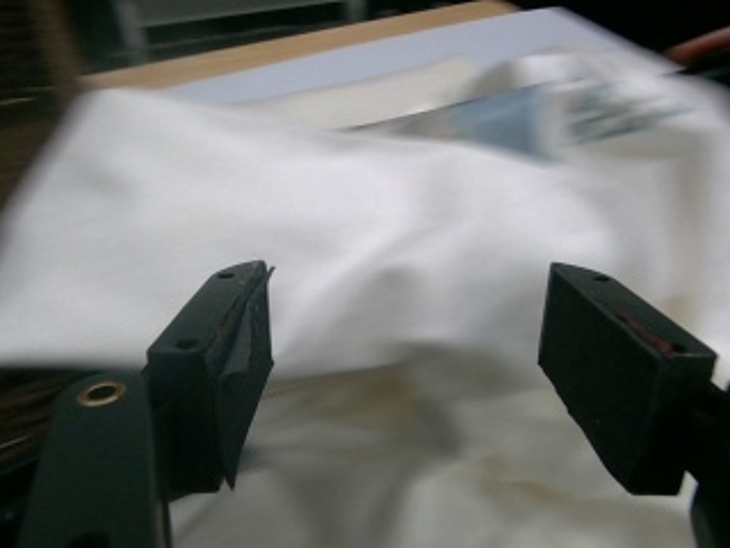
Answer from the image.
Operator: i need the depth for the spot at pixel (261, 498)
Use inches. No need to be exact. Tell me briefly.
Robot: From the viewpoint of this photo, the spot at pixel (261, 498) is 8 in away.
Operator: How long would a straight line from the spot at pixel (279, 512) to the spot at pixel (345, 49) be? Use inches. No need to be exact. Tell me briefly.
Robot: distance from the spot at pixel (279, 512) to the spot at pixel (345, 49) is roughly 17 in
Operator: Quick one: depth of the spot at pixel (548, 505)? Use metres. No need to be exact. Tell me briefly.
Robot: Seen from the camera, the spot at pixel (548, 505) lies at a depth of 0.20 m.
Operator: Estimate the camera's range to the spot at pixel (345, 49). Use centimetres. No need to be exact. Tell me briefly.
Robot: The estimated depth of the spot at pixel (345, 49) from the camera is 50 cm.
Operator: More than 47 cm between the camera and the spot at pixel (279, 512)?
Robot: no
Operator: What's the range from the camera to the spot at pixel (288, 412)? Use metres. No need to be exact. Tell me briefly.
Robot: Looking through the camera, the spot at pixel (288, 412) is about 0.23 m away.
